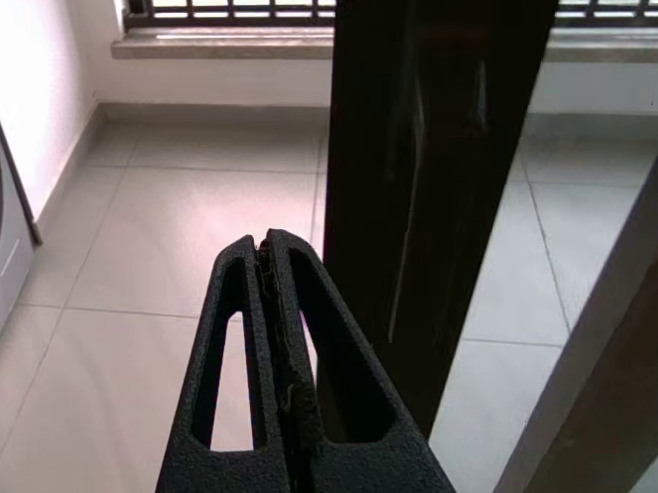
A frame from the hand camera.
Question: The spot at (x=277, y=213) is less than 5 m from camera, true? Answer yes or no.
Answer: Yes.

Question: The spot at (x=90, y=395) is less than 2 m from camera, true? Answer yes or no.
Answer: Yes.

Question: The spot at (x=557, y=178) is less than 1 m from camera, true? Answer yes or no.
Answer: No.

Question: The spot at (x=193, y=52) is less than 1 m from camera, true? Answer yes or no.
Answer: No.

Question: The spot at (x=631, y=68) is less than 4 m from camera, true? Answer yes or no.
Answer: Yes.

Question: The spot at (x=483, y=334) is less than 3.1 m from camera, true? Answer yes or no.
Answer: Yes.

